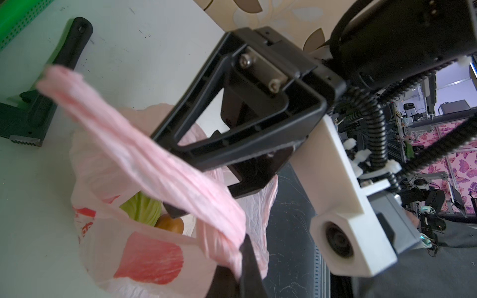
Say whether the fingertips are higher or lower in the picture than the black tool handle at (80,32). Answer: lower
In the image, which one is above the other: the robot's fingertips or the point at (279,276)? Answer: the robot's fingertips
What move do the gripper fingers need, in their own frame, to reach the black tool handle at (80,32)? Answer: left 27.2 centimeters, up 12.8 centimeters, forward 28.8 centimeters
